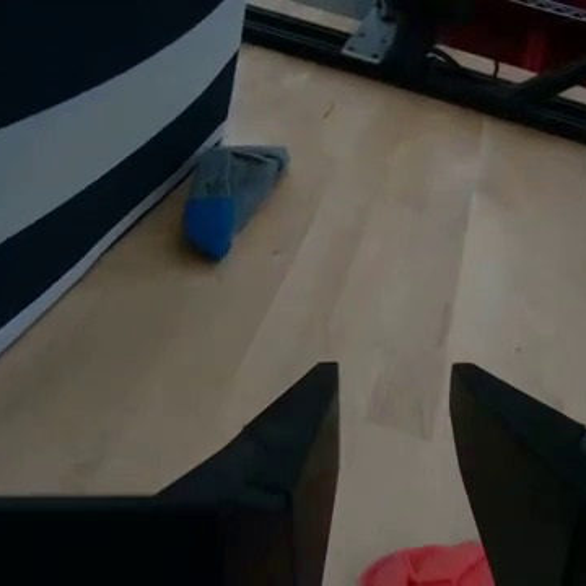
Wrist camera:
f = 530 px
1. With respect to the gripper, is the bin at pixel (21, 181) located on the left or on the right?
Left.
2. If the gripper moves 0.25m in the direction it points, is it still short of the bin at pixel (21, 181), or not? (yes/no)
No.
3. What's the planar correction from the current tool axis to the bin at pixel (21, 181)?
Left by 0.170m, up by 0.022m.
